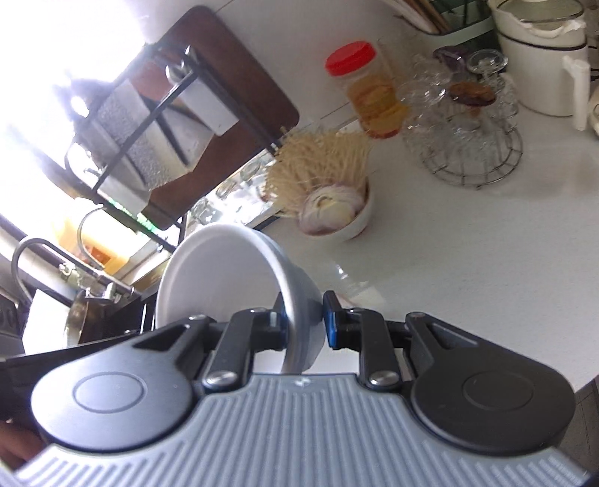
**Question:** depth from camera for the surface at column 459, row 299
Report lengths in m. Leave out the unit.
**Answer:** 0.273

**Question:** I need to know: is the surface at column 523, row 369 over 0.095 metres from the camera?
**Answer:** No

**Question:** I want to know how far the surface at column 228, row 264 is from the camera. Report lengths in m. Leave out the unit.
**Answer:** 0.173

